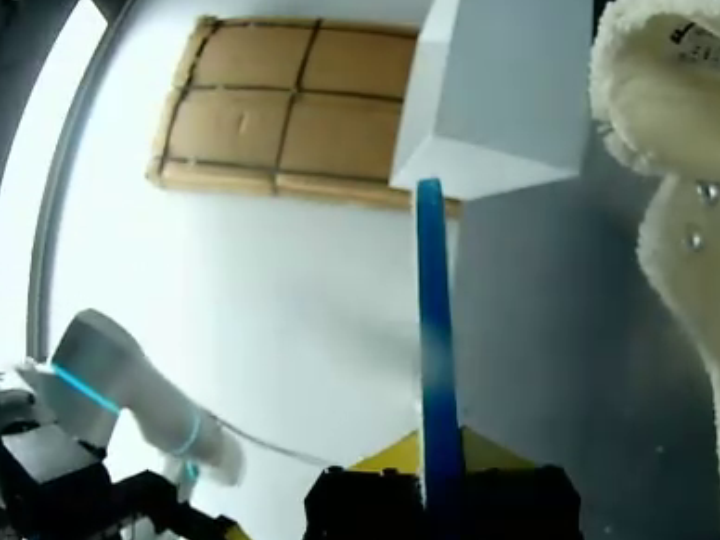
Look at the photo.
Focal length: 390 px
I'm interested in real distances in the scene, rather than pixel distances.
Straight-line distance, the point at (184, 318) to the point at (576, 153): 5.1 ft.
The photo places the point at (184, 318) at a depth of 5.0 ft.
Looking at the point at (576, 153) and the point at (351, 8), the one further back is the point at (351, 8).
Of the point at (477, 347) and the point at (407, 106), the one nearer the lens is the point at (477, 347).
Along the camera's viewing axis, the point at (308, 257) is 5.1 ft out.
Along the camera's viewing axis, the point at (260, 225) is 5.1 ft out.
Taking depth into account, the point at (477, 347) and the point at (351, 8) are 5.6 ft apart.
